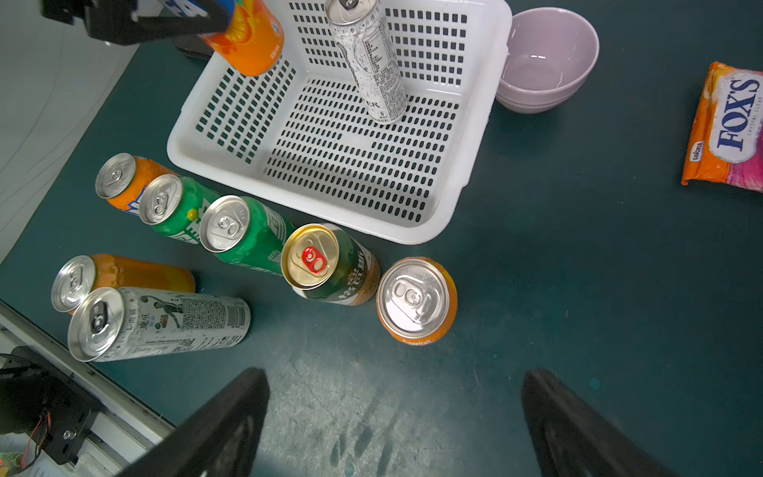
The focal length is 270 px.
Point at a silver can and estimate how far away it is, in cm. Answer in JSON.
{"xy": [356, 17], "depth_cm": 25.3}
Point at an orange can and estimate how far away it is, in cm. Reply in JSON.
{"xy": [128, 173], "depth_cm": 31.0}
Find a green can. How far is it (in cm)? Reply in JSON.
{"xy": [176, 201], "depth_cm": 28.5}
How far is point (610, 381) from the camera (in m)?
0.259
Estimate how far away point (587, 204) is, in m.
0.310
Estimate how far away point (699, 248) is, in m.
0.276
